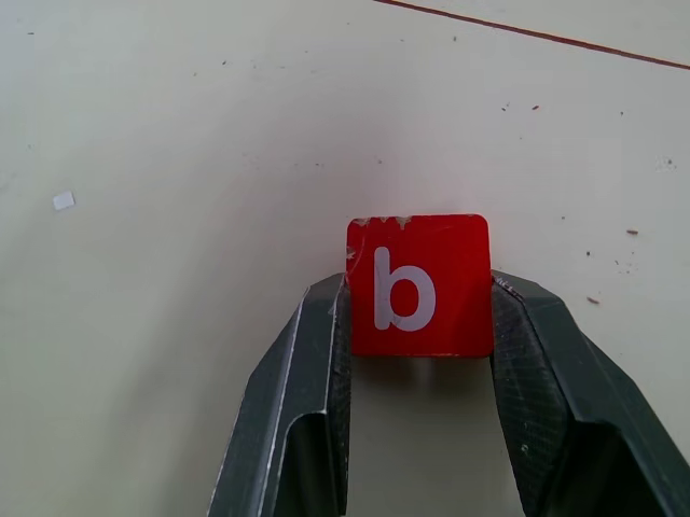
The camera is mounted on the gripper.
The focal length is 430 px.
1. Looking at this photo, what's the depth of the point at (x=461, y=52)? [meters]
0.146 meters
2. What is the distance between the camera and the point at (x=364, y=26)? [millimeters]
153 millimeters
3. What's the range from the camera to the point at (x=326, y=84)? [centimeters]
14.4 centimeters
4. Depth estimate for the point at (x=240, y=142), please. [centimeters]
13.6 centimeters
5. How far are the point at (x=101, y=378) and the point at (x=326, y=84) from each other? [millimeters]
111 millimeters
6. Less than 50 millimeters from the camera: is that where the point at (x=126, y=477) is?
No
